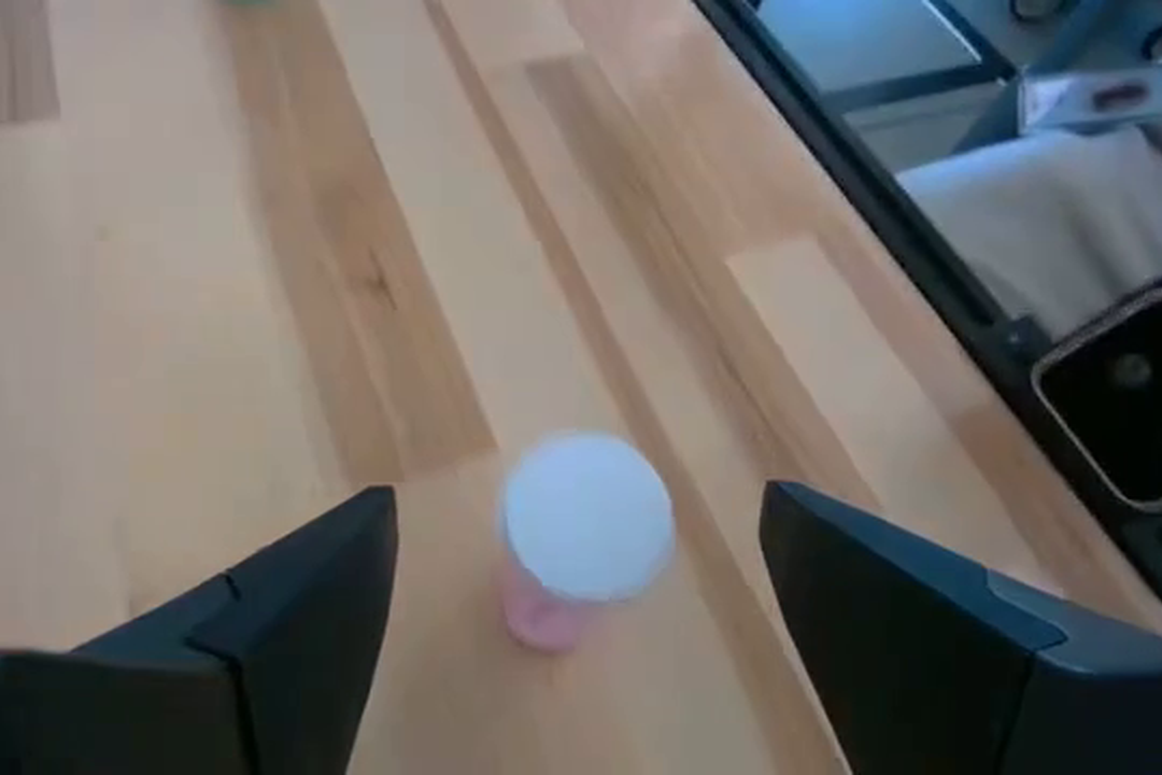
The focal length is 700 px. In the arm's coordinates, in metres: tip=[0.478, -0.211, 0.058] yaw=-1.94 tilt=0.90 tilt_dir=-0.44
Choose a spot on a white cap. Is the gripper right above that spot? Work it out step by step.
White cap: pixel (586, 502)
Spot straight below the gripper: (579, 515)
Error right in the picture: about 0.002 m
Error up in the picture: about 0.002 m
Picture right, in the arm's axes = (cos(yaw), sin(yaw)) = (cos(-1.94), sin(-1.94)) = (-0.361, -0.933)
Picture up, in the arm's axes = (-sin(yaw), cos(yaw)) = (0.933, -0.361)
Move = error right * picture right + error up * picture up = 0.002 * (-0.361, -0.933) + 0.002 * (0.933, -0.361) = (0.001, -0.003) m
Target = tip + move = (0.478, -0.211) + (0.001, -0.003) = (0.479, -0.214) m
Length of the move = sqrt(0.001^2 + (-0.003)^2) = 0.003 m
Lined up (within 0.02 m)? 0.003 < 0.02, so yes
